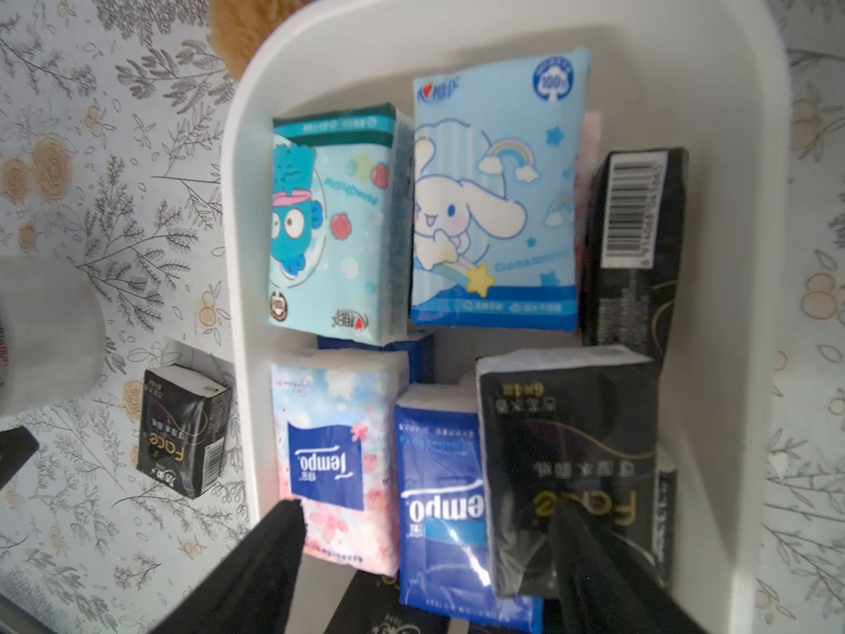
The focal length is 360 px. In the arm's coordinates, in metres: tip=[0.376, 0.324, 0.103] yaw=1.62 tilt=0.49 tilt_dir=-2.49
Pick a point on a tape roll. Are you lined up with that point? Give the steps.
Tape roll: at (51, 329)
Going straight down, the gripper lands at: (449, 475)
Gap right in the image ~ -0.263 m
Gap up in the image ~ 0.034 m
Image right, in the arm's axes = (cos(yaw), sin(yaw)) = (cos(1.62), sin(1.62)) = (-0.049, 0.999)
Image up, in the arm's axes = (-sin(yaw), cos(yaw)) = (-0.999, -0.049)
Move = gap right * image right + gap up * image up = -0.263 * (-0.049, 0.999) + 0.034 * (-0.999, -0.049) = (-0.021, -0.264) m
New position = tip + move = (0.376, 0.324) + (-0.021, -0.264) = (0.355, 0.060) m
Distance to move = sqrt((-0.021)**2 + (-0.264)**2) = 0.265 m
Lined up (within 0.02 m)? 0.265 >= 0.02, so no
